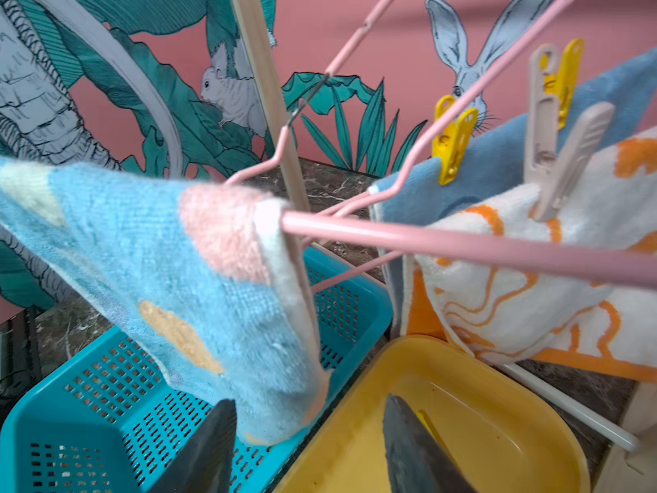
Which side of the gripper, from the camera's view, would an incorrect description put the yellow clothespin at <450, 144> on, right or left? -> left
To hold on to the teal basket at <94, 434> for as long as possible while panning, which way should the camera go, right or left? -> left
Which side should I shove the light blue towel at <491, 168> from, left or right, so it slides out of the frame across the closer side edge? -> left
